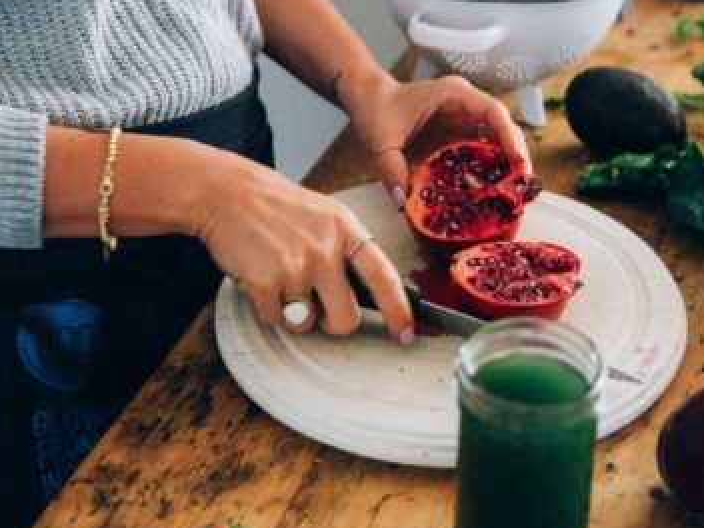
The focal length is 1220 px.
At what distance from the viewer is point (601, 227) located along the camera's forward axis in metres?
1.07

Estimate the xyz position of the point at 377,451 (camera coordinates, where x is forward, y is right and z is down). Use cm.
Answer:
(85, 2, 13)

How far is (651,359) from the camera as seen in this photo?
92cm

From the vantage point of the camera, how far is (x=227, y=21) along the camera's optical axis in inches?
44.3

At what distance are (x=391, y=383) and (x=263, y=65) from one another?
4.74 feet

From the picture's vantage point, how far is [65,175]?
3.06 feet

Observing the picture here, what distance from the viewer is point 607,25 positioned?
4.10 feet

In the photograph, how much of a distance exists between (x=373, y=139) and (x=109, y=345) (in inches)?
12.0

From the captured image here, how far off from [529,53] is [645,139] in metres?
0.15

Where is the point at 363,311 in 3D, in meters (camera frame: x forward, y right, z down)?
(0.97, 0.01, 0.04)

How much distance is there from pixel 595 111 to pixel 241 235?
0.42 metres

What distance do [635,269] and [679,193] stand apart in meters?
0.11

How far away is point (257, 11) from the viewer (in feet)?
4.15

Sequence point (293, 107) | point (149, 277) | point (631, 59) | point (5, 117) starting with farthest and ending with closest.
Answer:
point (293, 107) → point (631, 59) → point (149, 277) → point (5, 117)

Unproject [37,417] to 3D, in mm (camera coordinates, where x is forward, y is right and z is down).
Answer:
(1075, -269, 131)

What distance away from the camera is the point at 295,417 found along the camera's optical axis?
34.7 inches

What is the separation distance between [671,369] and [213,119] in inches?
18.2

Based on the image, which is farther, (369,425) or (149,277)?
(149,277)

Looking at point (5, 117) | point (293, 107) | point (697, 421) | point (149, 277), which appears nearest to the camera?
point (697, 421)

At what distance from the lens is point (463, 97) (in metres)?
1.11

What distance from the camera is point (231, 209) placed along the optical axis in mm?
932

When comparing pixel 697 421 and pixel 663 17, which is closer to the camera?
pixel 697 421

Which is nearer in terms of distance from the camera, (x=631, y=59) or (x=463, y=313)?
(x=463, y=313)
